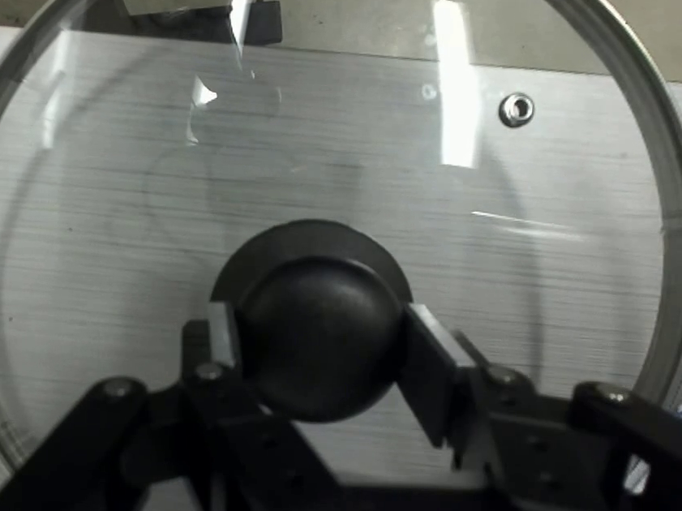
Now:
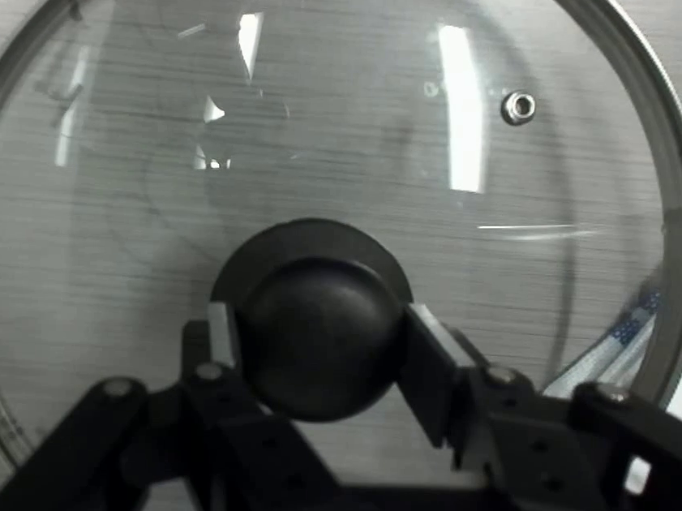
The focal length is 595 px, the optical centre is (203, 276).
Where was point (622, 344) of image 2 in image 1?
hidden
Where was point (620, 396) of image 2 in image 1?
on the gripper
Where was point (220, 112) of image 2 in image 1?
hidden
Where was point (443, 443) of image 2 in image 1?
on the gripper
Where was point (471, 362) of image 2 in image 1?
on the gripper
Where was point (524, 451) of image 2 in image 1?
on the gripper
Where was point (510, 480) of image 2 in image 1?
on the gripper
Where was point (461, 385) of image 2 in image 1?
on the gripper
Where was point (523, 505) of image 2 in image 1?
on the gripper
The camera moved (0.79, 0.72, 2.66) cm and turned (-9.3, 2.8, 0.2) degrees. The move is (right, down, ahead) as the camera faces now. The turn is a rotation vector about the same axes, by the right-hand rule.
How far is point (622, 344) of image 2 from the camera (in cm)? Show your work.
Same point in image 1: hidden, so can't triangulate
Depth ≈ 21.6 cm
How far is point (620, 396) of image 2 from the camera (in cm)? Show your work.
Same point in image 1: it moves with the camera, so can't triangulate
Depth ≈ 11.7 cm
